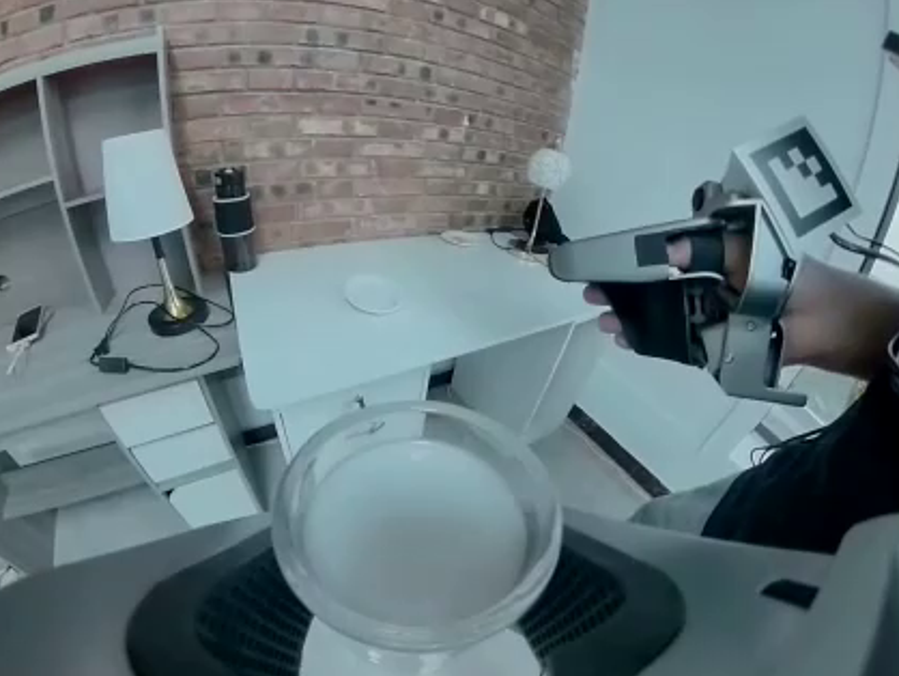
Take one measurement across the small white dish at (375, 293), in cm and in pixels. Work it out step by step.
True size: about 12.4 cm
Edge pixels: (345, 294), (401, 294)
Size in the image = 401 - 345 = 56 px
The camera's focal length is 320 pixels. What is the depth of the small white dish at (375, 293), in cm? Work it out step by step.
Distance = focal length * true size / size in the image = 320 * 12.4 / 56 = 70.9 cm
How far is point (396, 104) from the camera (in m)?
0.81
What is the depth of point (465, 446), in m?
0.08
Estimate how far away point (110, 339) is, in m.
0.53
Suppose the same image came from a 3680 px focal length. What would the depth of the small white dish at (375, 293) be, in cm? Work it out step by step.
Distance = focal length * true size / size in the image = 3680 * 12.4 / 56 = 814.9 cm
